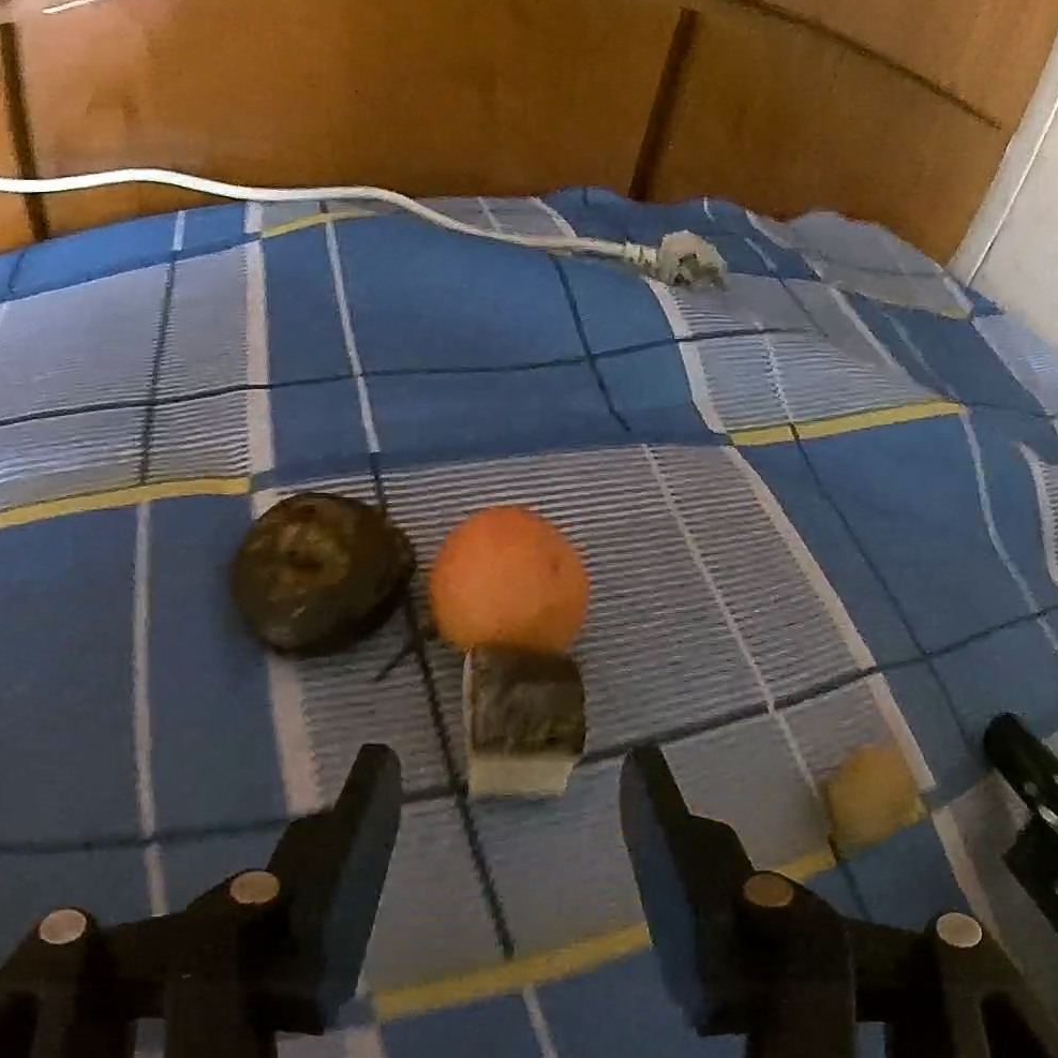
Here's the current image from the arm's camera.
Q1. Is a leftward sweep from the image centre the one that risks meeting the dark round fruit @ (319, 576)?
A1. yes

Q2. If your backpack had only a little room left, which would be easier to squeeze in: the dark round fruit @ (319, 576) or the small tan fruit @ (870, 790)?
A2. the small tan fruit

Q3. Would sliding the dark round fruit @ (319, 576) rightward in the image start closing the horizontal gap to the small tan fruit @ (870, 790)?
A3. yes

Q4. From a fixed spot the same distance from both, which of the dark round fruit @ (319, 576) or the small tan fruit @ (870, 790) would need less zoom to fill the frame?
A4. the dark round fruit

